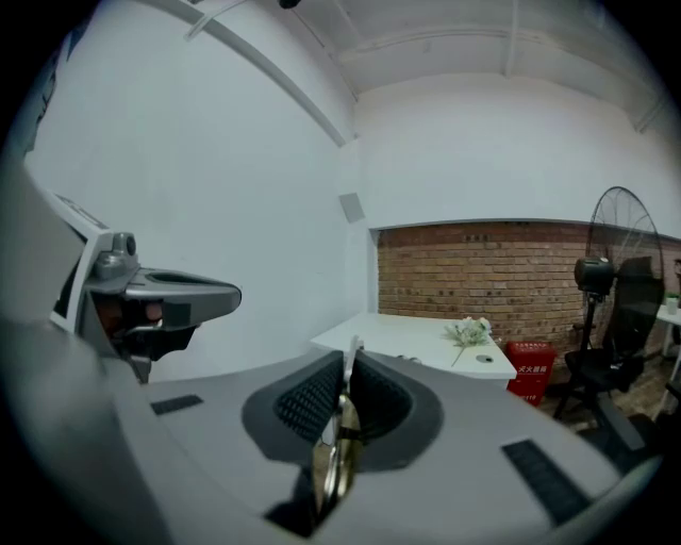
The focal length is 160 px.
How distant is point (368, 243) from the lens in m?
1.251

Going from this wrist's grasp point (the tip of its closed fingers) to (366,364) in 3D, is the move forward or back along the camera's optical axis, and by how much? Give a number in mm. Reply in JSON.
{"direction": "back", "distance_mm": 22}

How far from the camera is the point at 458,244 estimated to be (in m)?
1.072

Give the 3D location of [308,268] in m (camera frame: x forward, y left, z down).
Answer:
(0.850, 0.191, -0.015)

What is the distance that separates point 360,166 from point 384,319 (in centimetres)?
115.8

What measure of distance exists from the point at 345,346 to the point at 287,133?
1.131m

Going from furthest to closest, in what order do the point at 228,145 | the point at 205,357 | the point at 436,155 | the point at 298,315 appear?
the point at 436,155
the point at 298,315
the point at 228,145
the point at 205,357

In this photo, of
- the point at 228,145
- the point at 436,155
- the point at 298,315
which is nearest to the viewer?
the point at 228,145

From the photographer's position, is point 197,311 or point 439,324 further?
point 439,324

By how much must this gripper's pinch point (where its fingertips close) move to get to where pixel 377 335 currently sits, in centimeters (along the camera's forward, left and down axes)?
(65.7, -17.5, 26.7)

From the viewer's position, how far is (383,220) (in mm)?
1191

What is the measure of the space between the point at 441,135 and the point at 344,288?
1468 mm

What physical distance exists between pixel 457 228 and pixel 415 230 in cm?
32.8

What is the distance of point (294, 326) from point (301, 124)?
1.201m

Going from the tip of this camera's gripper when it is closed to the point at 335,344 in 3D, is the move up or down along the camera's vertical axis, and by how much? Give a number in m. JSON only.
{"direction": "down", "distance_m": 0.278}

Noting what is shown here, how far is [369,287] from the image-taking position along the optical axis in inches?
48.54

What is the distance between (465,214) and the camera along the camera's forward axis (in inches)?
36.20

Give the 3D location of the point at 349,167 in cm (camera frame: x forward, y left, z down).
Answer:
(111.8, -4.6, -80.4)

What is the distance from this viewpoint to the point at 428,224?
3.556ft

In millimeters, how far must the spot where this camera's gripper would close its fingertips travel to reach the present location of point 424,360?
551

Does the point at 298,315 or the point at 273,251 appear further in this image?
the point at 298,315

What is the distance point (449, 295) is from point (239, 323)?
132.0 centimetres

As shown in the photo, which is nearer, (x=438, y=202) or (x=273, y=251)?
(x=273, y=251)

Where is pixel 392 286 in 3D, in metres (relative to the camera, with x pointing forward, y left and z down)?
(1.308, -0.405, 0.127)

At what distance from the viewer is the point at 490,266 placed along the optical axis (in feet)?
3.136

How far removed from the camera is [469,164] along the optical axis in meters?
0.870

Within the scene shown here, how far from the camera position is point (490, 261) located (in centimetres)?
95.5
